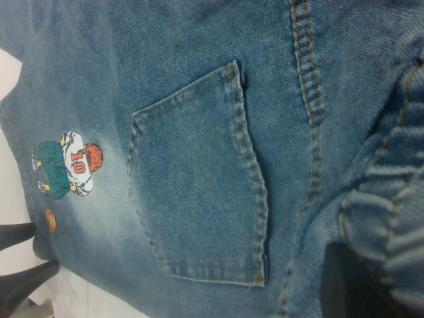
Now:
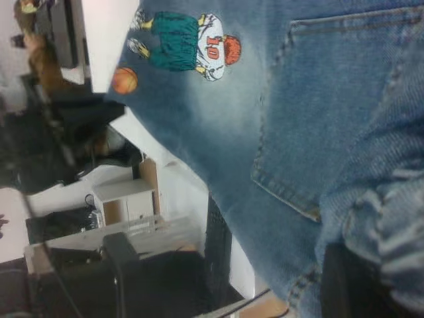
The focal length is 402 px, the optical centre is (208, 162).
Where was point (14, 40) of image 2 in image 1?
out of view
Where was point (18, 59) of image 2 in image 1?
out of view
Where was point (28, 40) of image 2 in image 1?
out of view
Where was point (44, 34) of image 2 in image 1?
out of view
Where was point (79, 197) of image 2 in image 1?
out of view
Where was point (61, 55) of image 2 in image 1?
out of view
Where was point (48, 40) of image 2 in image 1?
out of view
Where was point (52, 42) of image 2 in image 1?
out of view
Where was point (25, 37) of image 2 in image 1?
out of view
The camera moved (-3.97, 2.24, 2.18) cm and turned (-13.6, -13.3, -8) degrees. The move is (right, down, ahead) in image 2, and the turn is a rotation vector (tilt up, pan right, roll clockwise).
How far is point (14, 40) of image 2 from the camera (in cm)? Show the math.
Same point in image 1: out of view, so can't triangulate
Depth by eye ≈ 246.3 cm
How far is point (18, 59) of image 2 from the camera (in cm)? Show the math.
Same point in image 1: out of view, so can't triangulate
Depth by eye ≈ 249.1 cm
